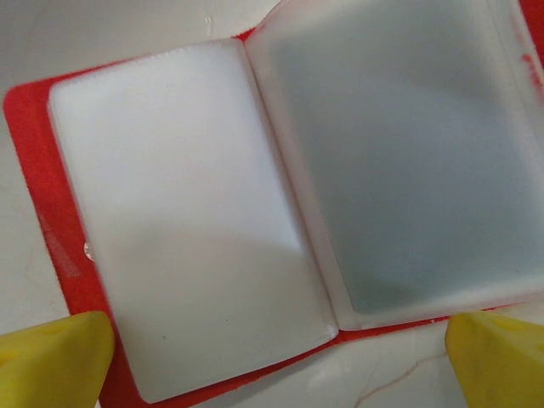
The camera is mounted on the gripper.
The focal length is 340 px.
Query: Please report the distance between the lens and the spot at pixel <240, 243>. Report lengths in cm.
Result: approximately 9.9 cm
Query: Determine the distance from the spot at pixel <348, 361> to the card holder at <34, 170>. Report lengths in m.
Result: approximately 0.117 m
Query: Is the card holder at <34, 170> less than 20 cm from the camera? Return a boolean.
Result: true
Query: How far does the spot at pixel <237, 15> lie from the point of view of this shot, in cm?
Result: approximately 11.5 cm
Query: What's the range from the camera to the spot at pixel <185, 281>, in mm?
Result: approximately 97 mm
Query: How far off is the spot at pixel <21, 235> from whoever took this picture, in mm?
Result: approximately 146 mm
